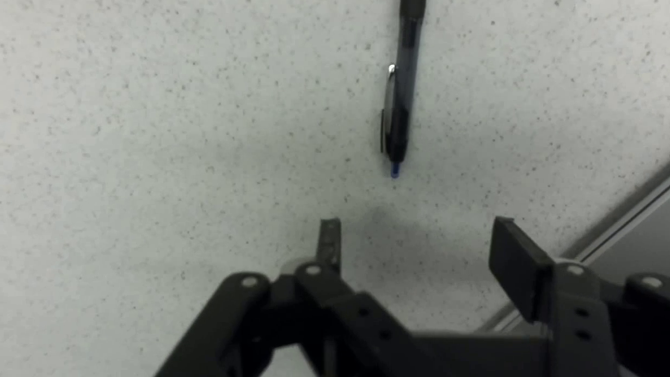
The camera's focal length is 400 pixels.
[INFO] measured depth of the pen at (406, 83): 19.9 cm
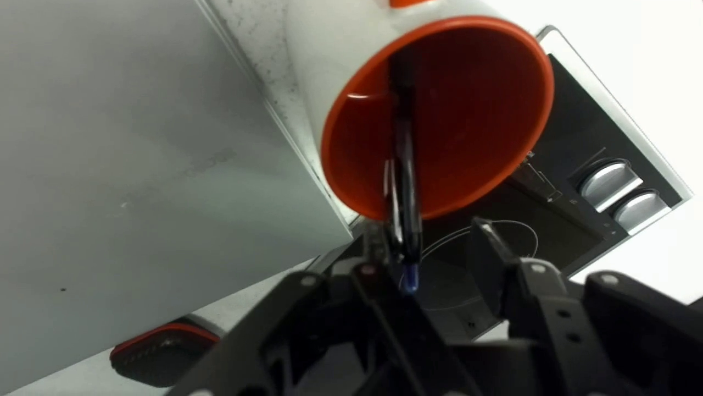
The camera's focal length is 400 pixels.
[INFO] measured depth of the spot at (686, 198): 39.3 cm
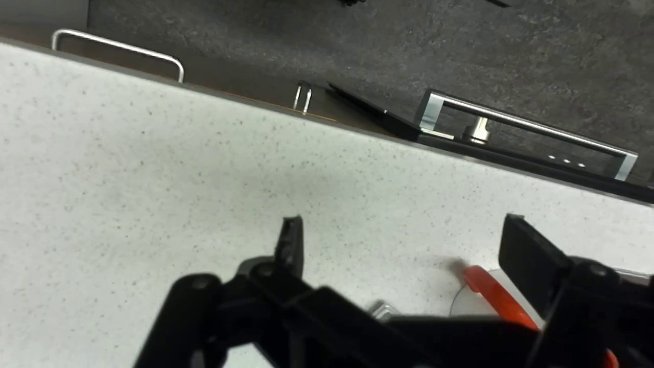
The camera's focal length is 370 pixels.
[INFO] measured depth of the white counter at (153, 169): 25.9 cm
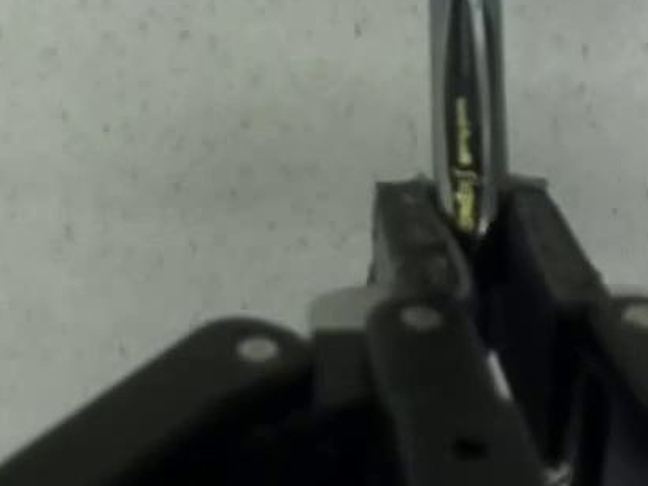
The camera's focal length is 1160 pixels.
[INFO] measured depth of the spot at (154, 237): 30.9 cm
